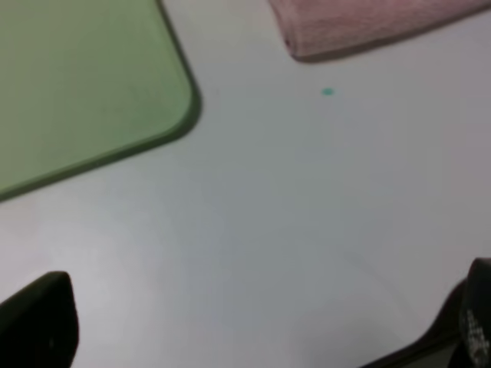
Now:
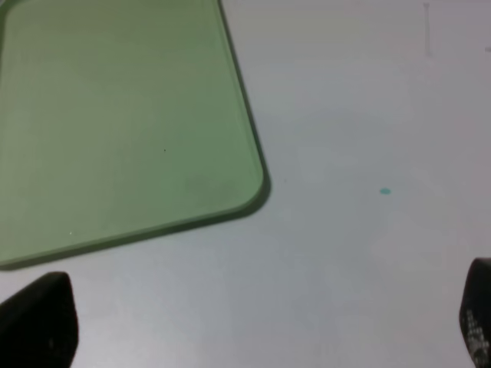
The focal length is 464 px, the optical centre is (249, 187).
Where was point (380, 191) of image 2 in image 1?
[322, 91]
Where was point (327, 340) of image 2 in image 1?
[279, 260]
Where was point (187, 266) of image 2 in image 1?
[122, 203]
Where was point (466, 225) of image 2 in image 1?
[413, 121]
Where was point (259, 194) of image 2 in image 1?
[190, 112]
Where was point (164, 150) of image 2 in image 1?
[71, 69]
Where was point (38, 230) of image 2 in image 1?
out of view
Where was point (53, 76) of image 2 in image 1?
out of view
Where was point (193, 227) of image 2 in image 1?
[122, 158]
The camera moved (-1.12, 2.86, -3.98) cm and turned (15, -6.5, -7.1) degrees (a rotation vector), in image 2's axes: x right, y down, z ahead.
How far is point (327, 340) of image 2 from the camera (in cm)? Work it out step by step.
Match in image 1: (279, 260)
Lens distortion: small
With the camera's turn undone = (279, 260) rotated by (-15, 6.5, 7.1) degrees = (319, 402)
Parallax in y = 402 - 340 = 62 px
Pixels from centre = 402 - 187 = 215 px
Depth = (focal length × move down - pixels from centre × move ahead) / parallax = (464 × 2.86 - 215 × (-3.98)) / 62 = (1327.04 - (-855.7)) / 62 = 2182.74 / 62 = 35.2 cm
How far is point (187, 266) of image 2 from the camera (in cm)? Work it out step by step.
Match in image 1: (122, 203)
Lens distortion: small
With the camera's turn undone = (122, 203) rotated by (-15, 6.5, 7.1) degrees = (165, 313)
Parallax in y = 313 - 266 = 47 px
Pixels from centre = 313 - 187 = 126 px
Depth = (focal length × move down - pixels from centre × move ahead) / parallax = (464 × 2.86 - 126 × (-3.98)) / 47 = (1327.04 - (-501.48)) / 47 = 1828.52 / 47 = 38.9 cm
